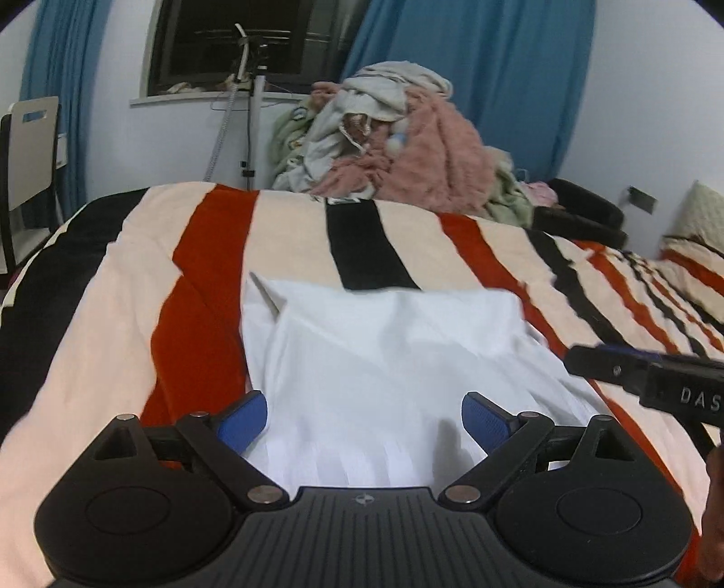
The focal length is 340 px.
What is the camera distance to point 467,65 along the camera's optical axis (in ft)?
4.248

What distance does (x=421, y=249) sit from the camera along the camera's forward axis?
48.1cm

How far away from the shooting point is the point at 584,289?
0.535m

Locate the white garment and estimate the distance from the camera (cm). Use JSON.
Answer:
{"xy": [384, 353], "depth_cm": 23.7}

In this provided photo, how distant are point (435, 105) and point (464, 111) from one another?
2.087ft

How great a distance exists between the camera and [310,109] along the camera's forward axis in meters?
1.106

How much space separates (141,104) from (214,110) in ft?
1.261

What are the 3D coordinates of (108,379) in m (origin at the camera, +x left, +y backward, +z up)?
(0.180, -0.184, -0.045)

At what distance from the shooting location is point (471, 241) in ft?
1.804

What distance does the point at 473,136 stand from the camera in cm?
109.4

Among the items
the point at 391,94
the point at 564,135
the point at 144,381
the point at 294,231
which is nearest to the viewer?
the point at 144,381

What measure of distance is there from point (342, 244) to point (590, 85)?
6.935 feet

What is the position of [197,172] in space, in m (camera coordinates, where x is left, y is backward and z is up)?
(0.786, -1.342, 0.674)

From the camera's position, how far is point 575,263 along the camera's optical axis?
0.597 m

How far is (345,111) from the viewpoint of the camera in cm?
98.0

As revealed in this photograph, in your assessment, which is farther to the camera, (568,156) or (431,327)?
(568,156)

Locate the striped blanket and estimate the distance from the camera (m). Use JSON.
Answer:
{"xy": [135, 317], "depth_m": 0.235}

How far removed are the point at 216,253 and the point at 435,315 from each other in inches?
9.58

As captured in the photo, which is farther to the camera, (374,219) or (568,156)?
(568,156)
